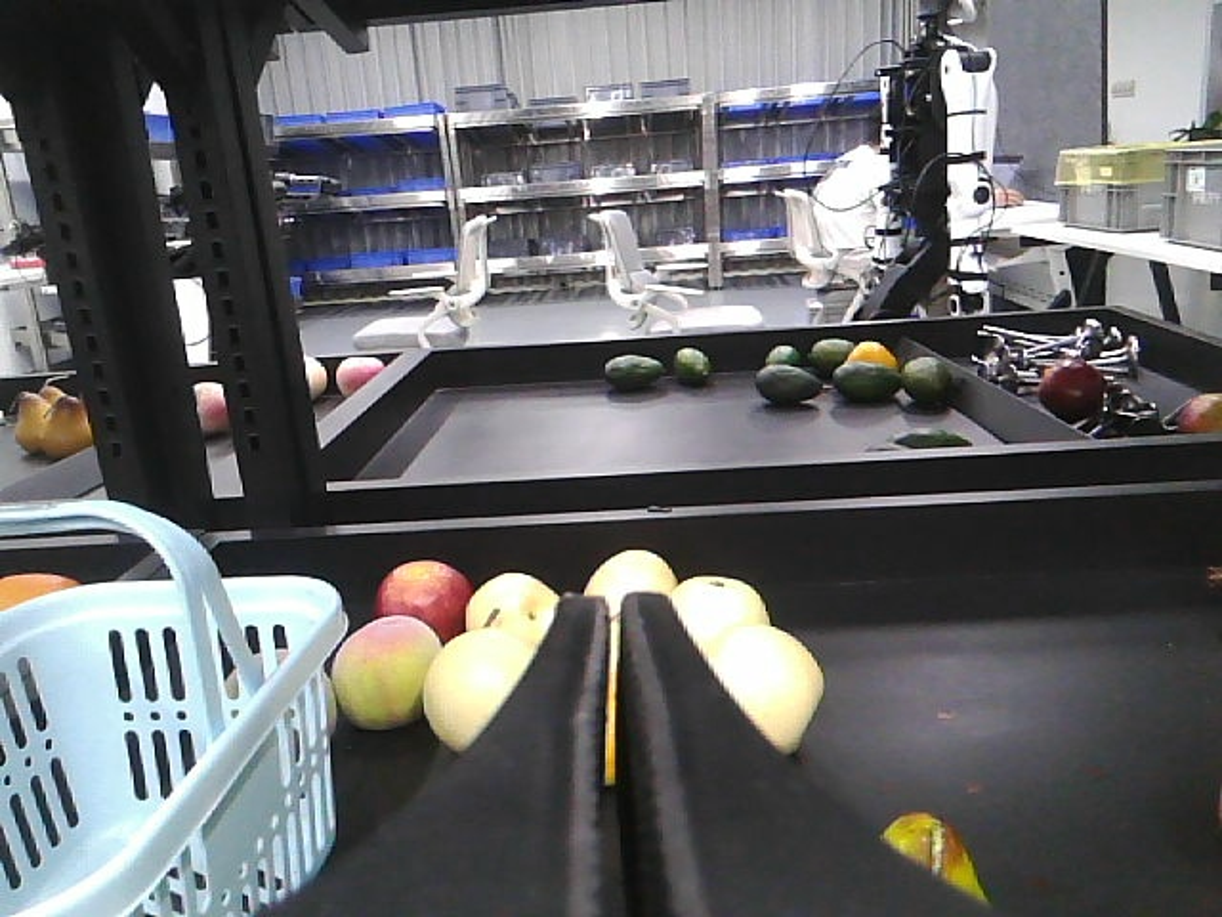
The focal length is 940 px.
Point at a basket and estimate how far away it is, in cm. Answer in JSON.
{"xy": [226, 797], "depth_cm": 40.1}
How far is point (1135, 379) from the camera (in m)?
1.37
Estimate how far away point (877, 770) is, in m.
0.57
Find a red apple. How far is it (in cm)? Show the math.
Location: (1072, 392)
Endpoints: (1050, 366), (1094, 411)
Apparent span = √((1094 − 1050)² + (411 − 366)²) = 63 px
Actual span ≈ 7.6 cm
Distance = focal length × actual span ÷ apparent span = 940 × 7.6 ÷ 63 = 113.4 cm
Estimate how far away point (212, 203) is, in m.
0.80
